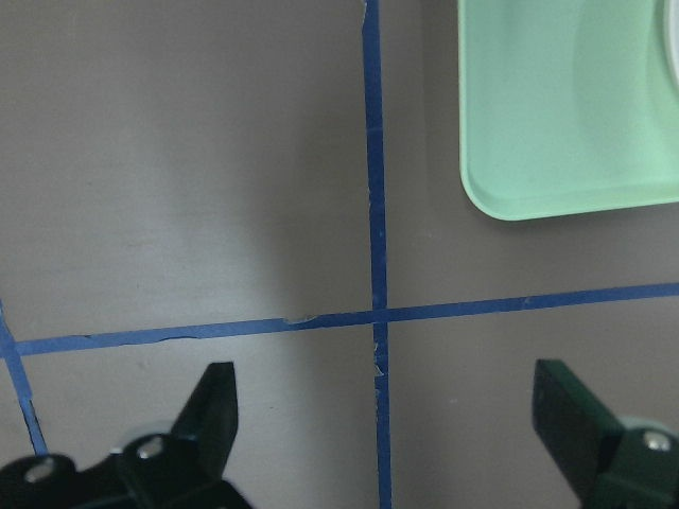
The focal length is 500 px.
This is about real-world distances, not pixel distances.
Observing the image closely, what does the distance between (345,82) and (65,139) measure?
0.161 meters

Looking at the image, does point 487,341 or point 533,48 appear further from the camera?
point 487,341

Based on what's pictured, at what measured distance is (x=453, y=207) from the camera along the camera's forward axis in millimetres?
311

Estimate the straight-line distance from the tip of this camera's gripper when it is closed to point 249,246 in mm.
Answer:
171

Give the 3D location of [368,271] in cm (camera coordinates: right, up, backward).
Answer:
(1.3, -1.2, -32.0)

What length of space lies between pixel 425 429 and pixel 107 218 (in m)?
0.260

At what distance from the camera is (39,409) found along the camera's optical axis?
33.2 cm

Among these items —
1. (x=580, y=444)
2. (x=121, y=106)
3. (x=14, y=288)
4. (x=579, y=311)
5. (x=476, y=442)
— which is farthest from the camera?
(x=476, y=442)

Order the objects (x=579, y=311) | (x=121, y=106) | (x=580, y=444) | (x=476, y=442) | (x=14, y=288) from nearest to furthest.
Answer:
(x=580, y=444)
(x=121, y=106)
(x=14, y=288)
(x=579, y=311)
(x=476, y=442)

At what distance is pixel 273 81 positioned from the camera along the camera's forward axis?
0.911 feet

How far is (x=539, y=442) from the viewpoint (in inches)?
14.89

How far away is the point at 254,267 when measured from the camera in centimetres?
31.2

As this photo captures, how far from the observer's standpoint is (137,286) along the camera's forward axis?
310 millimetres

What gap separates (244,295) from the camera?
318mm

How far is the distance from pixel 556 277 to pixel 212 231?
226 millimetres

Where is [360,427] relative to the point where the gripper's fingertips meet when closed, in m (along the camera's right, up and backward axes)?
(-0.003, -0.088, -0.200)

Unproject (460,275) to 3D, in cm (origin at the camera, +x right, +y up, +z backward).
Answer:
(7.4, -1.5, -32.6)

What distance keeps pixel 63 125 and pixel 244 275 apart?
13.2 cm

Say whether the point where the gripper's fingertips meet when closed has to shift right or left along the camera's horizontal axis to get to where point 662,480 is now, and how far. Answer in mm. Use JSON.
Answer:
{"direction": "right", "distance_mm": 44}

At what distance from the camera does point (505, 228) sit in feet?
1.045

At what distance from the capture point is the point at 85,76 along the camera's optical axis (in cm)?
26.9

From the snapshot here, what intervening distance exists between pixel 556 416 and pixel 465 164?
19.2 cm

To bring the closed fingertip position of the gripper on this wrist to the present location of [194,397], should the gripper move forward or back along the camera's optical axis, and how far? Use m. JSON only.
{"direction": "back", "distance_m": 0.038}

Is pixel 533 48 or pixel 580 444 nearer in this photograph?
pixel 580 444

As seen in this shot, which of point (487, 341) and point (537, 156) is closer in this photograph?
point (537, 156)

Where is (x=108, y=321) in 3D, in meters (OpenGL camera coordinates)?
(-0.153, -0.044, -0.316)
